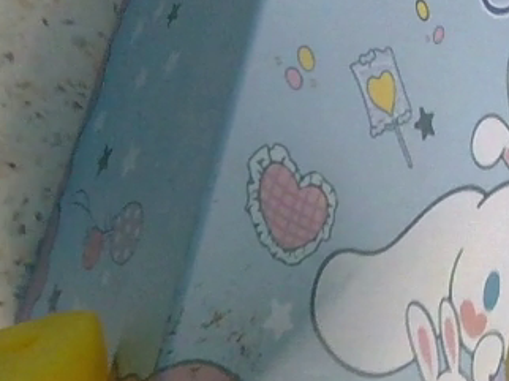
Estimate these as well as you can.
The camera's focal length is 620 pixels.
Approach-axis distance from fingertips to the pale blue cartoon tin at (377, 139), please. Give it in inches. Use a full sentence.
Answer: Measured along the approach axis, the fingertips are short of the pale blue cartoon tin at (377, 139) by 1 inch.
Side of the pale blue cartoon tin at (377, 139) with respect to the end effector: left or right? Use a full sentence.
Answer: Relative to the end effector, the pale blue cartoon tin at (377, 139) falls on the right.
